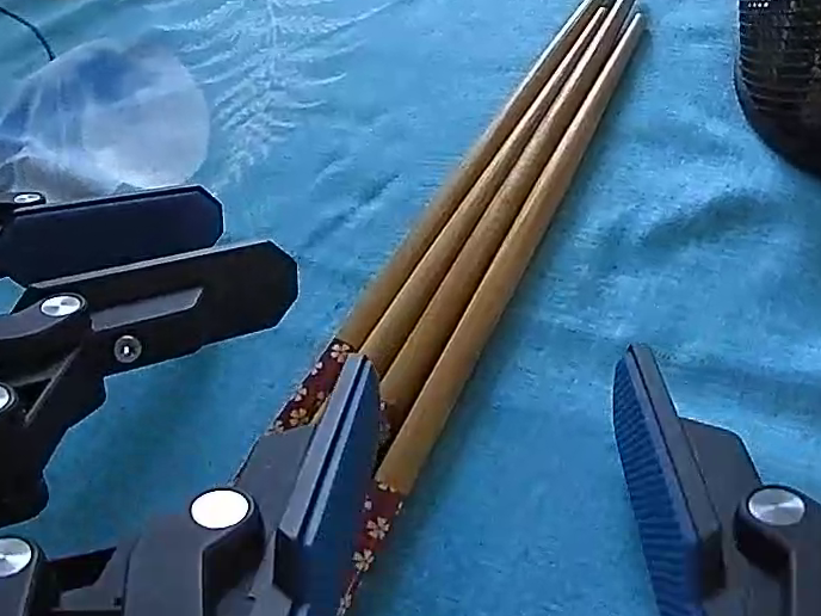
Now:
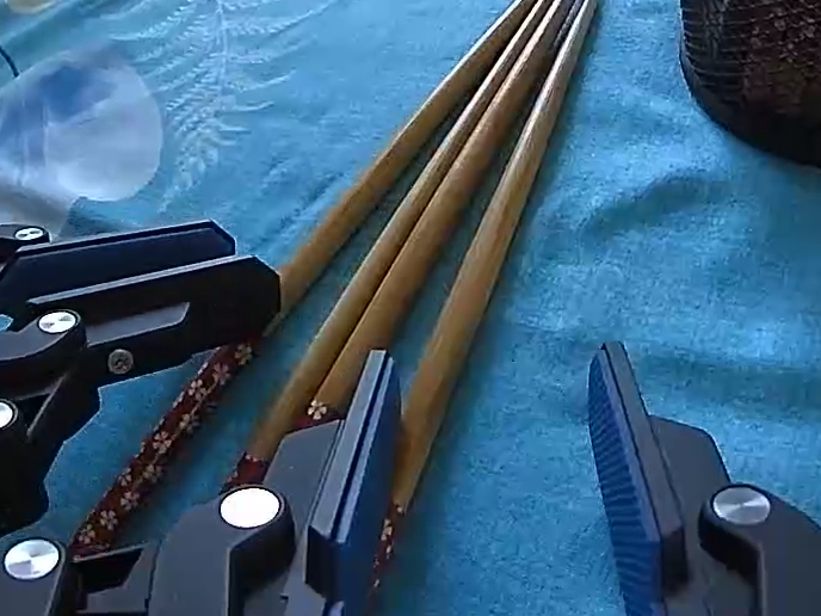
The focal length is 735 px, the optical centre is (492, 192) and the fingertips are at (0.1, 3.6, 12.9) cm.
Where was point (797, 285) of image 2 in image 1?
out of view
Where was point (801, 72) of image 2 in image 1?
out of view
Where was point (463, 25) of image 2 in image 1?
[516, 38]
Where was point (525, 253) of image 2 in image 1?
[582, 263]
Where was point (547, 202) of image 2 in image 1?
[602, 214]
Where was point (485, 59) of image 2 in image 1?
[542, 72]
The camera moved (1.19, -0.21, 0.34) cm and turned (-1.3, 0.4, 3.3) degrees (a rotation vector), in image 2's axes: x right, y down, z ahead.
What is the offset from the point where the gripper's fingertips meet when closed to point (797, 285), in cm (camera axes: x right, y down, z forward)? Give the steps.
Same point in image 1: out of view, so can't triangulate
Depth by eye ≈ 12.9 cm
Right of the camera ≈ 5.7 cm
Down from the camera ≈ 1.8 cm
From the fingertips = (right, down, depth) - fingertips = (5.7, 1.8, 12.9) - (0.1, 3.6, 12.9) = (5.6, -1.8, 0.0) cm
Would the fingertips close on that exact spot? no
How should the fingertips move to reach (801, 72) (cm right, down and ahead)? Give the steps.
Same point in image 1: out of view, so can't triangulate
Depth by eye ≈ 13.5 cm
Right of the camera ≈ 6.1 cm
Down from the camera ≈ -2.4 cm
From the fingertips = (right, down, depth) - fingertips = (6.1, -2.4, 13.5) - (0.1, 3.6, 12.9) = (6.0, -6.0, 0.6) cm
Would the fingertips close on that exact spot? no
